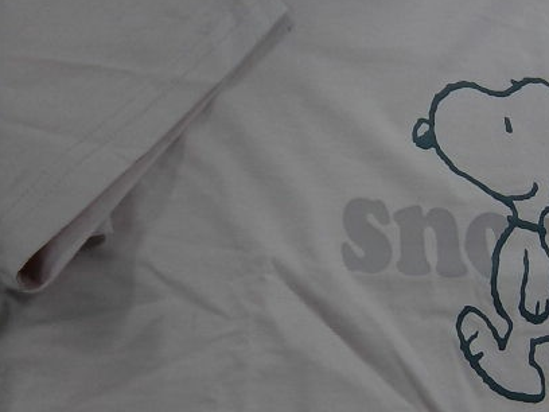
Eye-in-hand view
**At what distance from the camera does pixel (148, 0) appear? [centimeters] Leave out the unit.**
27.4

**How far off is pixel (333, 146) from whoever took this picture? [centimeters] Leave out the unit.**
29.0

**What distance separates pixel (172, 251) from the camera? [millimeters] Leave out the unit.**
252

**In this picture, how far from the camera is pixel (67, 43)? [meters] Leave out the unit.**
0.257

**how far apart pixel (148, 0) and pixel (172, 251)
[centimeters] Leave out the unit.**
10.8

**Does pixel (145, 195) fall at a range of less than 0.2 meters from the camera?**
Nope.

